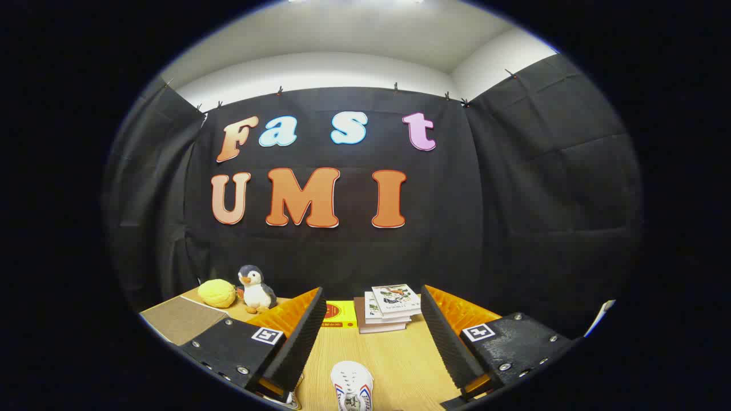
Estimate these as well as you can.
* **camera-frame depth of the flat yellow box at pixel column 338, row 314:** 549 millimeters
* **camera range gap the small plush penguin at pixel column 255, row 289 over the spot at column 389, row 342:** 128 millimeters
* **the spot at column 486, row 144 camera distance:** 898 millimeters
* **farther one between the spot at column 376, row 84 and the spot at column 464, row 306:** The spot at column 376, row 84
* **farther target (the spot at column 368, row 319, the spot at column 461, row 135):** The spot at column 461, row 135
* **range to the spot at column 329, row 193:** 877 millimeters
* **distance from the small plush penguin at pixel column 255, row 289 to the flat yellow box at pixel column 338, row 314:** 327 millimeters
